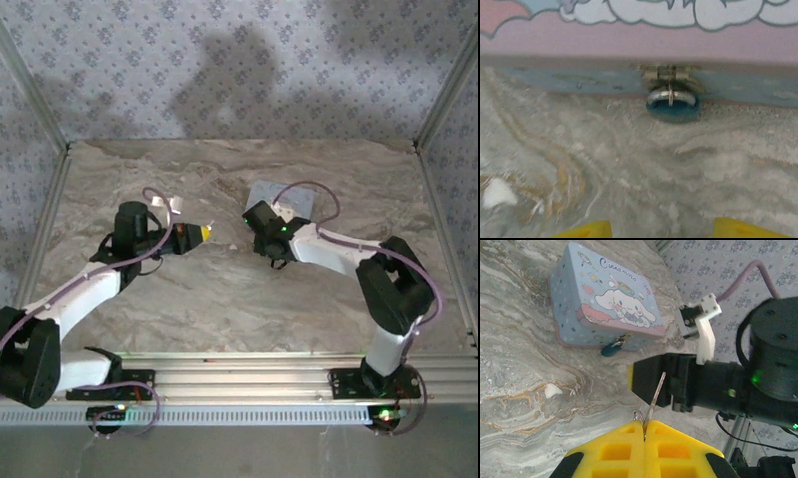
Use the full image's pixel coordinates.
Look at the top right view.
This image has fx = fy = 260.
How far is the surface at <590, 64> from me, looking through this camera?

8.5 centimeters.

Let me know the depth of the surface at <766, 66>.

6.9 centimeters.

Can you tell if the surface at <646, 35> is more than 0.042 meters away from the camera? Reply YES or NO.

YES.

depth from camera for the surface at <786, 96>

10.6 centimeters.

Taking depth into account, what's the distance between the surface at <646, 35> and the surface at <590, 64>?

2.1 centimeters.

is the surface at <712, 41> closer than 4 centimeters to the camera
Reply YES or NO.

NO.

